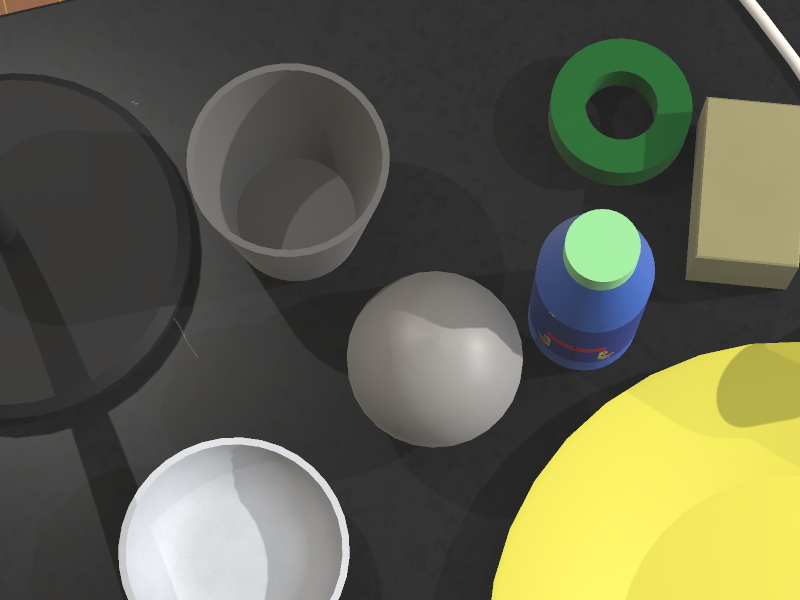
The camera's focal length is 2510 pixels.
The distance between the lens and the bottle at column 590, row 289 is 1004 mm.
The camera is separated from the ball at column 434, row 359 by 1024 mm.
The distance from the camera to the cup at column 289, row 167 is 1117 mm.
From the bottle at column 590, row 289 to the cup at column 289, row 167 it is 177 mm.
